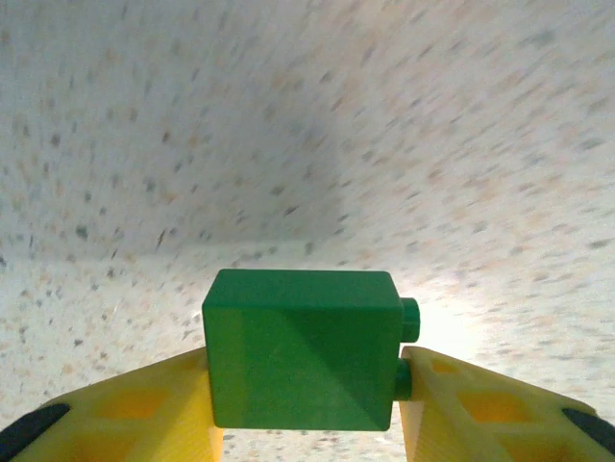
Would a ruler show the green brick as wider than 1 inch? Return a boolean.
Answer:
true
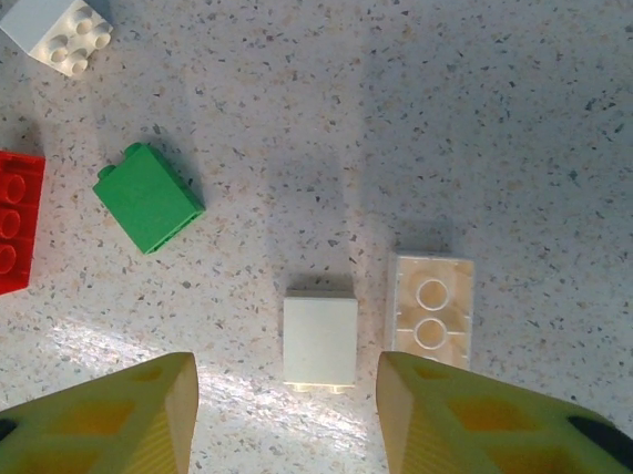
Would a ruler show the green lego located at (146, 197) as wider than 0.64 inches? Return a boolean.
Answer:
true
